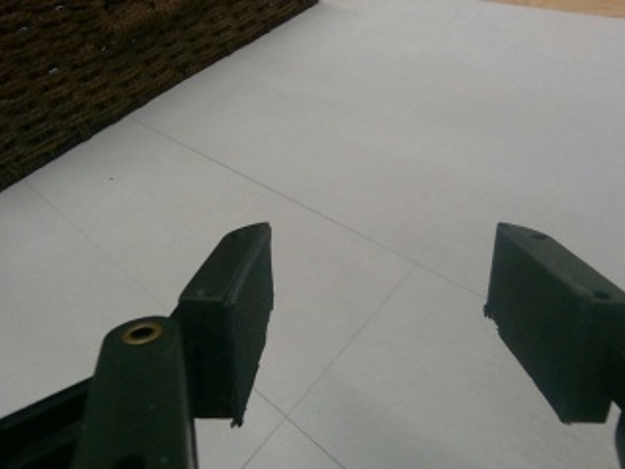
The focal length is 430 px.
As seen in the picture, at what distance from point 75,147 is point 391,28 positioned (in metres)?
0.289

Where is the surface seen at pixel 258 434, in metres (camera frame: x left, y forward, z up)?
(0.021, 0.166, -0.078)

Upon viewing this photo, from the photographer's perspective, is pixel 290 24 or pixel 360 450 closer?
pixel 360 450

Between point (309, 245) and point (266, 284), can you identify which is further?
point (309, 245)

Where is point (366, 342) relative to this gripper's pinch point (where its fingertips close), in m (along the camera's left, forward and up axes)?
(-0.006, 0.071, -0.041)

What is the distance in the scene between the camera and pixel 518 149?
0.245 metres

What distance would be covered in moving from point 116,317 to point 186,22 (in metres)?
0.268

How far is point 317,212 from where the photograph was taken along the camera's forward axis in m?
0.243

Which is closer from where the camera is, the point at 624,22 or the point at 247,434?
the point at 247,434

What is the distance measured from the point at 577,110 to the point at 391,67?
0.472ft

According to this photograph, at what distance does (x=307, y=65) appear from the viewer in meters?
0.367

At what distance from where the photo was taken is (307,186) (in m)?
0.260

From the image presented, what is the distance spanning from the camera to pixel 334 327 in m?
0.191

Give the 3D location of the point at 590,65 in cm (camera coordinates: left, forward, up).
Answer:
(-20.0, 28.9, 12.2)

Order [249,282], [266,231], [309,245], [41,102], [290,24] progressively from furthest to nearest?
[290,24]
[41,102]
[309,245]
[266,231]
[249,282]

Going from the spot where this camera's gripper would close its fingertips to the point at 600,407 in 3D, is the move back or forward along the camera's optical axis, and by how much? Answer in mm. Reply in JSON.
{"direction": "back", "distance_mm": 42}

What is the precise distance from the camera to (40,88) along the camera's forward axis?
313 mm

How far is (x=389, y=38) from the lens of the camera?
37.3 cm

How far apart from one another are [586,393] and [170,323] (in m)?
0.071

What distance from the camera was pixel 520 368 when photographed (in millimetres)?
161

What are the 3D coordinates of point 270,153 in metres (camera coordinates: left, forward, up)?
(0.028, 0.290, 0.055)

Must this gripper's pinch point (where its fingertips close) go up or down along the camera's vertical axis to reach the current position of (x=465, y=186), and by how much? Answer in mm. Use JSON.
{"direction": "up", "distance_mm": 33}

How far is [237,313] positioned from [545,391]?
0.197 ft

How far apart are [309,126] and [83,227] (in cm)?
16.2

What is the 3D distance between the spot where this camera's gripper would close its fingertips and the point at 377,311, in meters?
0.086

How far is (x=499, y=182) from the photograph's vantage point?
0.755 feet

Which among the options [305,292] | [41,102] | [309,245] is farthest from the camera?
[41,102]
